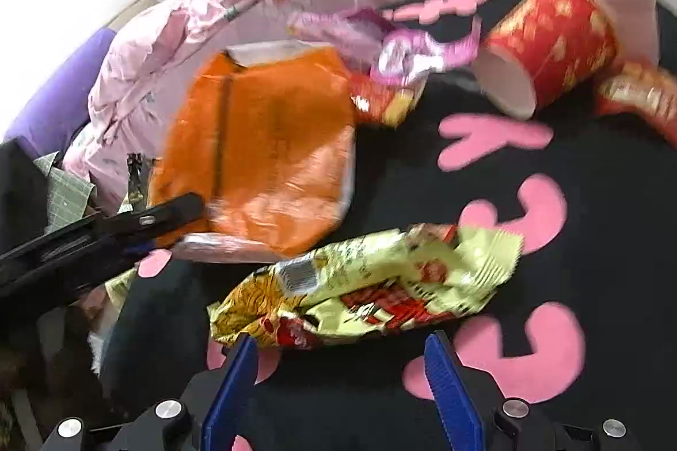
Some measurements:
1. I'm curious how wide the yellow wrapper is. (Unit: cm) Round it. Write numbers in words.
four centimetres
2. For this image, determine the depth of the yellow wrapper. (Unit: cm) Round it. Write numbers in words.
fifteen centimetres
